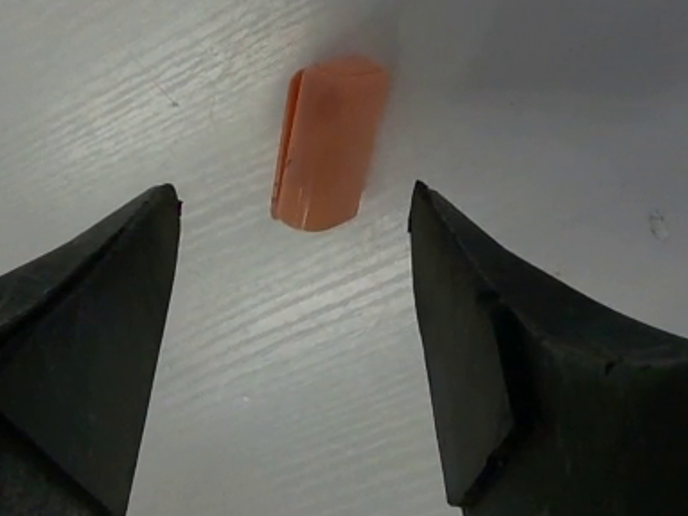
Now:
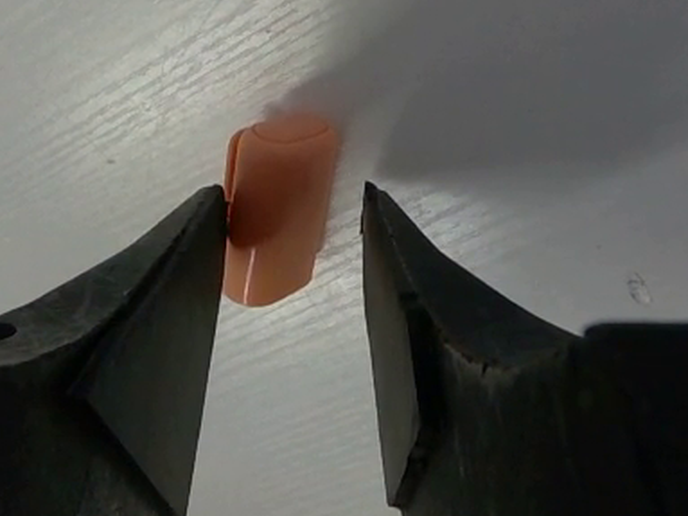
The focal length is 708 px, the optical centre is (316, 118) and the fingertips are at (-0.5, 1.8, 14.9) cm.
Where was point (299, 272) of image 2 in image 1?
[349, 204]
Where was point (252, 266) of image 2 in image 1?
[316, 188]
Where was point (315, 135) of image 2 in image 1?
[371, 72]
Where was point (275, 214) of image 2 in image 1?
[332, 146]
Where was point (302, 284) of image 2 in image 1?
[350, 217]
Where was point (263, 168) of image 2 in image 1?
[325, 100]
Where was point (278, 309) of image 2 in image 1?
[326, 238]
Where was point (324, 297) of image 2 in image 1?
[368, 236]
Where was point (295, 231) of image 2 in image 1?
[349, 163]
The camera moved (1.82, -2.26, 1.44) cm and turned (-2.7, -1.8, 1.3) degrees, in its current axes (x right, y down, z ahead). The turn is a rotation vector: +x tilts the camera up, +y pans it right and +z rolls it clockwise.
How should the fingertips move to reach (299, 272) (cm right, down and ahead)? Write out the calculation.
Match in image 1: (349, 204)
Lens distortion: small
With the camera's turn undone = (349, 204) rotated by (2.7, 1.8, -1.3) degrees = (373, 169)
Parallax in y = 169 - 272 = -103 px
Pixels from centre = 169 - 118 = 51 px
Depth = (focal length * move down - pixels from centre * move ahead) / parallax = (708 * (-2.26) - 51 * 1.44) / (-103) = (-1600.08 - 73.44) / (-103) = -1673.52 / (-103) = 16.2 cm
Right of the camera = (x - centre x) * depth / focal length = (299 - 316) * 16.2 / 708 = -0.4 cm
Down from the camera = (y - centre y) * depth / focal length = (272 - 118) * 16.2 / 708 = 3.5 cm
Offset = (right, down, depth) - fingertips = (-0.4, 3.5, 16.2) - (-0.5, 1.8, 14.9) = (0.1, 1.7, 1.3) cm
Is that point where the fingertips would close? no
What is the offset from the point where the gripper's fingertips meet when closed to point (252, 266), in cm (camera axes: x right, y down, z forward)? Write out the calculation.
Match in image 1: (316, 188)
Lens distortion: small
With the camera's turn undone = (316, 188) rotated by (2.7, 1.8, -1.3) degrees = (339, 154)
Parallax in y = 154 - 266 = -112 px
Pixels from centre = 154 - 118 = 36 px
Depth = (focal length * move down - pixels from centre * move ahead) / parallax = (708 * (-2.26) - 36 * 1.44) / (-112) = (-1600.08 - 51.84) / (-112) = -1651.92 / (-112) = 14.7 cm
Right of the camera = (x - centre x) * depth / focal length = (252 - 316) * 14.7 / 708 = -1.3 cm
Down from the camera = (y - centre y) * depth / focal length = (266 - 118) * 14.7 / 708 = 3.1 cm
Offset = (right, down, depth) - fingertips = (-1.3, 3.1, 14.7) - (-0.5, 1.8, 14.9) = (-0.8, 1.3, -0.2) cm
Is that point where the fingertips would close? yes
